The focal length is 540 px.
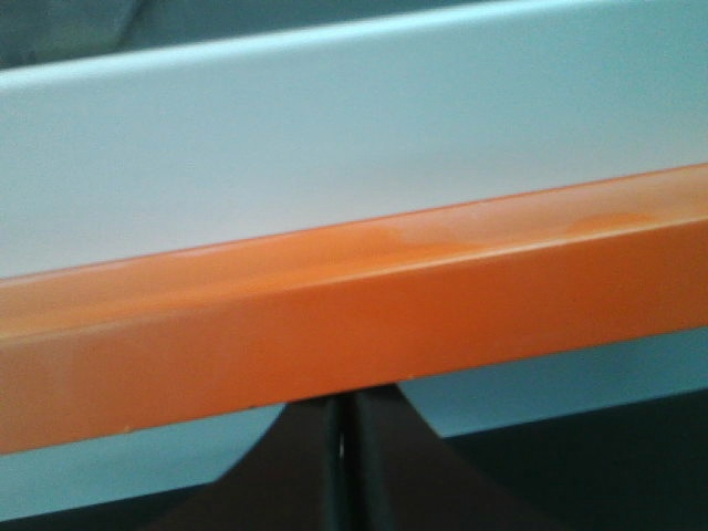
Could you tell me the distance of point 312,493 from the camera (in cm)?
6.4

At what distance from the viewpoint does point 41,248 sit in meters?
0.12

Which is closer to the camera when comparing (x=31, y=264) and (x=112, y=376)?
(x=112, y=376)

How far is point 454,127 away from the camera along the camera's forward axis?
11.4 centimetres

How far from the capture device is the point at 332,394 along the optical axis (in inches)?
3.62

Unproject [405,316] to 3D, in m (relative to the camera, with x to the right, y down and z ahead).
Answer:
(0.011, 0.013, 0.092)

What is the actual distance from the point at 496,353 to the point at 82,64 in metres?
0.09

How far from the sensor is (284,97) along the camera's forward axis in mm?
107

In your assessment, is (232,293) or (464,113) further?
(464,113)

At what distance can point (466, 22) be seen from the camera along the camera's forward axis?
0.346ft

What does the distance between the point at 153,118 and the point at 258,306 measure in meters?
0.04

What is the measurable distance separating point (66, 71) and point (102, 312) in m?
0.04

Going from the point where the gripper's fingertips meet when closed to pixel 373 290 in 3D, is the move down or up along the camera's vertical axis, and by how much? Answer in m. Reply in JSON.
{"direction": "up", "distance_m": 0.022}

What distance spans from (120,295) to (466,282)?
0.203ft

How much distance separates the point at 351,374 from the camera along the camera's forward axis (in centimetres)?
9.1

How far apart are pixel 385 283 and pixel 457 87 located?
0.149ft

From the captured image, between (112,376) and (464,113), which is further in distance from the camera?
(464,113)

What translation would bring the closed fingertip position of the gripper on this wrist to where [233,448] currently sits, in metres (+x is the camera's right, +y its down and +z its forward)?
(-0.032, 0.030, 0.036)

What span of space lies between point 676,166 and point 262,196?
0.09 metres

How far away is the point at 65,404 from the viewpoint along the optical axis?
9.2 centimetres

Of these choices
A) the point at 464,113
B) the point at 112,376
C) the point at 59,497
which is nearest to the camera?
the point at 112,376

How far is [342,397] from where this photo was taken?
95 millimetres

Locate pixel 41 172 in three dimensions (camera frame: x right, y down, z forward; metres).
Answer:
(-0.060, -0.014, 0.109)

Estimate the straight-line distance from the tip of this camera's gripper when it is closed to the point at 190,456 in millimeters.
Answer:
105

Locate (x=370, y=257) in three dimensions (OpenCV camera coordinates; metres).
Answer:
(0.005, 0.003, 0.099)

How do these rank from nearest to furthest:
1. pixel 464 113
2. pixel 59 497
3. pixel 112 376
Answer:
pixel 112 376
pixel 464 113
pixel 59 497

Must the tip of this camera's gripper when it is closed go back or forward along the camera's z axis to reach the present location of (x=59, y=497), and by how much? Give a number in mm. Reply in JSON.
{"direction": "forward", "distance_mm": 75}
